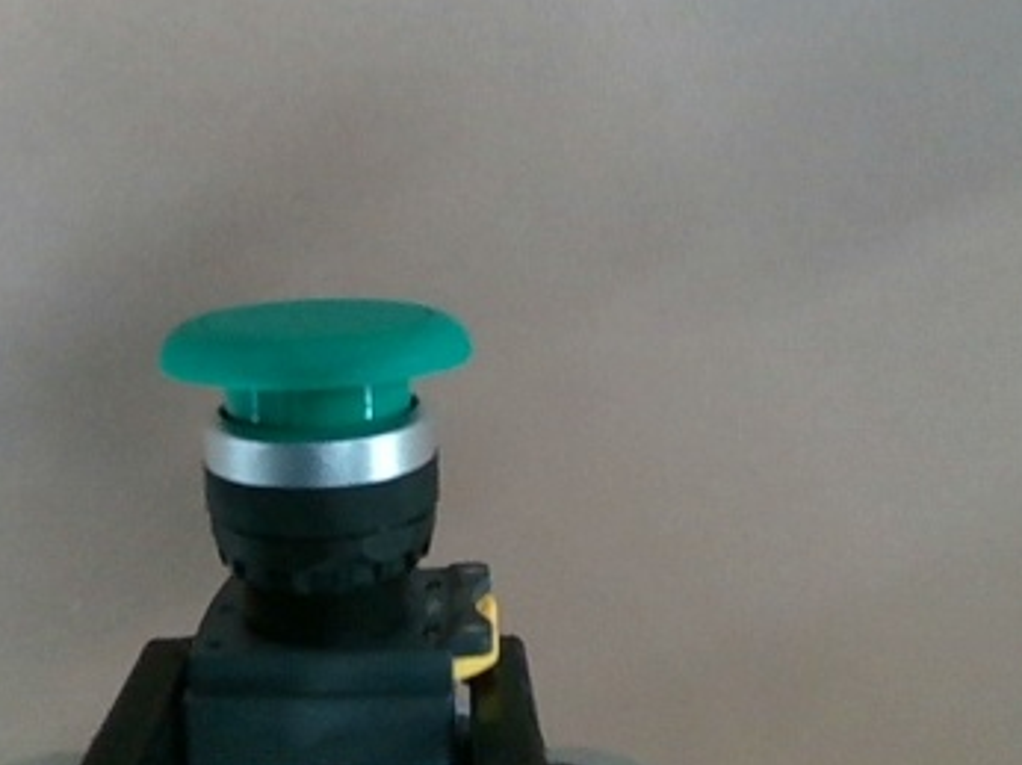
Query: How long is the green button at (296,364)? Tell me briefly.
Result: Roughly 0.036 m.
